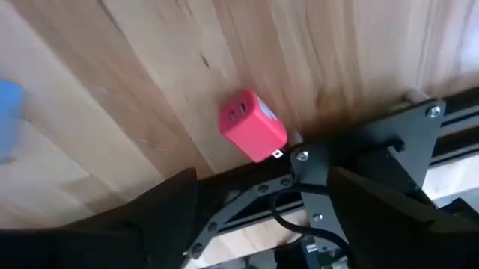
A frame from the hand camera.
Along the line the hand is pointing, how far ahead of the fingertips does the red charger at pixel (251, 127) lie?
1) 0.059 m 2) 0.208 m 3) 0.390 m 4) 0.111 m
1) 0.059 m
